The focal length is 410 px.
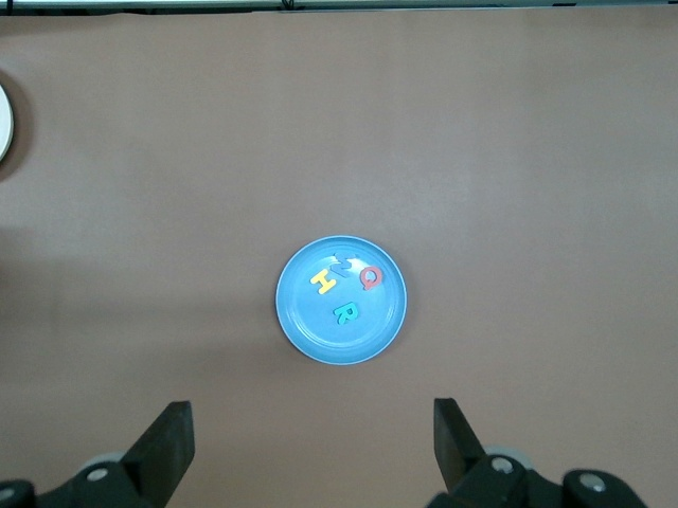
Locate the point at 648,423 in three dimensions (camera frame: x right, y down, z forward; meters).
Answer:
(0.493, 0.270, 0.651)

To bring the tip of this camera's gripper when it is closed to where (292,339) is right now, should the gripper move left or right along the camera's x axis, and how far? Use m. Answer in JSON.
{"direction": "left", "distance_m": 0.063}

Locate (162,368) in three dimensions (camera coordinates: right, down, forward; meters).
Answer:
(-0.284, 0.180, 0.648)

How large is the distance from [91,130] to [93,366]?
0.374 metres

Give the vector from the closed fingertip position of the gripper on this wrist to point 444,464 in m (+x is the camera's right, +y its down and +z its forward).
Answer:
(0.045, 0.009, -0.030)

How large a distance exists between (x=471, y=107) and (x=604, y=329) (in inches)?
16.16

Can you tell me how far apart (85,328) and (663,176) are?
947mm

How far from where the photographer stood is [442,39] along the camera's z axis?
2.083ft

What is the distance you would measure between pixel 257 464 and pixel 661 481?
64.6 centimetres

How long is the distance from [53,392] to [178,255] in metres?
0.299

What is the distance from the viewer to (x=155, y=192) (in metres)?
0.641

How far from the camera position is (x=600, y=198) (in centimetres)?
64.1

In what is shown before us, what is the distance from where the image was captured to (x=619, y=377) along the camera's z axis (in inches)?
25.53

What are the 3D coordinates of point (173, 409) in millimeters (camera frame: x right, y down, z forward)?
(-57, 52, 139)

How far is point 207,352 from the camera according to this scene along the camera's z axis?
64.7 cm

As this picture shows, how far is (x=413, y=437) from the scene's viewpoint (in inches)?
25.61

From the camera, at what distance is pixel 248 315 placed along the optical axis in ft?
2.118

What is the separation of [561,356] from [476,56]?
1.614 ft

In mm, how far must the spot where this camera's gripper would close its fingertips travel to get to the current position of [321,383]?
506

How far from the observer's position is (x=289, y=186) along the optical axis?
641 mm

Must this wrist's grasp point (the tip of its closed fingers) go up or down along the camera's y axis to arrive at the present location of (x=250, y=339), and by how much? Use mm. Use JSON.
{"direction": "down", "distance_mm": 72}

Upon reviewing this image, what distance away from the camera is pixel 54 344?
2.122ft
